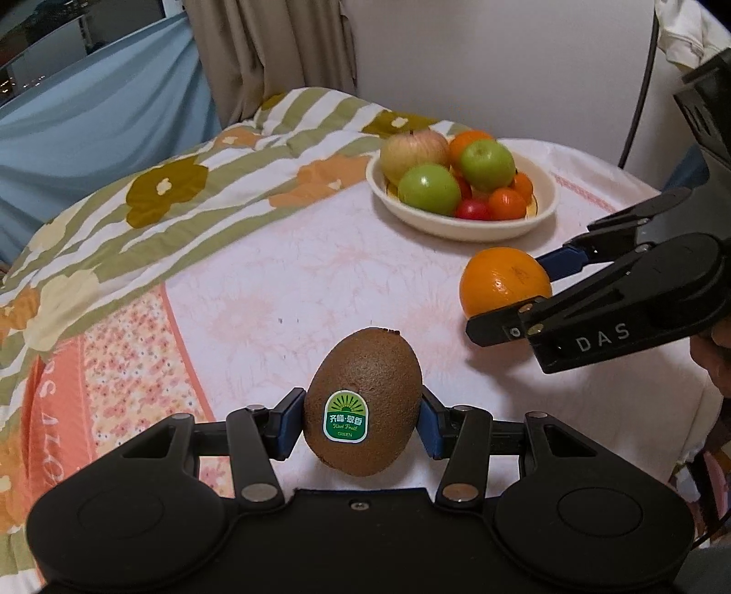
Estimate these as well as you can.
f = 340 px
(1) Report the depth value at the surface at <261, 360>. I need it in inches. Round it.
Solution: roughly 9 in
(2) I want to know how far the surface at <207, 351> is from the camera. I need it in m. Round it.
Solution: roughly 0.24 m
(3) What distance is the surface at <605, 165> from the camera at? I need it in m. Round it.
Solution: roughly 0.32 m
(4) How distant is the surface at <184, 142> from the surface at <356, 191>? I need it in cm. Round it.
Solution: roughly 125 cm
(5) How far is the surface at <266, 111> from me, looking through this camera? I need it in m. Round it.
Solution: roughly 1.04 m
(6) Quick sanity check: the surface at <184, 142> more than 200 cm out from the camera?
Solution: no
